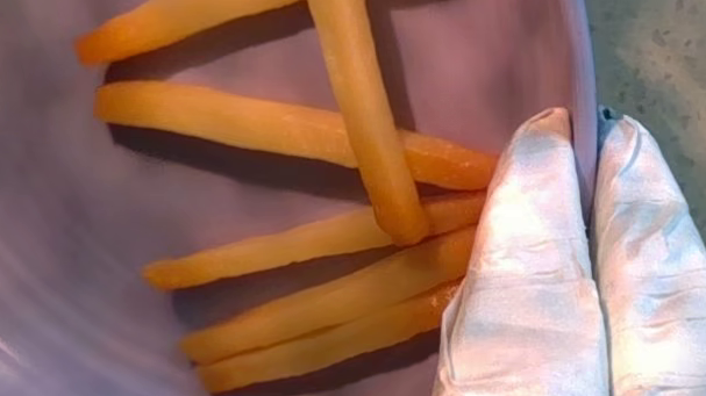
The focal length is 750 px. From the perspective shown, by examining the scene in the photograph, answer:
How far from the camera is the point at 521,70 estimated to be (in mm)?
139

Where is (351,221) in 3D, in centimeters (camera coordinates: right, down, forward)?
(0.1, 0.5, 17.0)

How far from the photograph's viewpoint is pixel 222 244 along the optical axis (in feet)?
0.639

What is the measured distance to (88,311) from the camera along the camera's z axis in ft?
0.666

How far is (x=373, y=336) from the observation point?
0.547 feet

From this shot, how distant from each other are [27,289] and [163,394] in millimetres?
42

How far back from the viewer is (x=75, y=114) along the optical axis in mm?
199

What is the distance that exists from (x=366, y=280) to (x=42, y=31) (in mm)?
99

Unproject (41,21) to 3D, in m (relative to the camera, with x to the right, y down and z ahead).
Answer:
(-0.072, -0.042, 0.193)

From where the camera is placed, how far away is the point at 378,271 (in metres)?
0.166

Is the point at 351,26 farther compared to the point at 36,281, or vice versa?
the point at 36,281

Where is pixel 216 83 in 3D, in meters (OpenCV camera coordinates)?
(-0.030, -0.027, 0.182)

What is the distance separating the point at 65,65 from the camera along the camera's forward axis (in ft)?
0.643

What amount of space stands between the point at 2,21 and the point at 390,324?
0.381 feet

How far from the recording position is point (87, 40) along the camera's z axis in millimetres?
190

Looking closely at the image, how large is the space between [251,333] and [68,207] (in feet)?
0.190

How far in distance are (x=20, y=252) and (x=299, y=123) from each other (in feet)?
0.275

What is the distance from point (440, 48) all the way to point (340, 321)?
65 millimetres

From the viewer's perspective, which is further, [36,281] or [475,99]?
[36,281]

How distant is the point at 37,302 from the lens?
20.3 centimetres
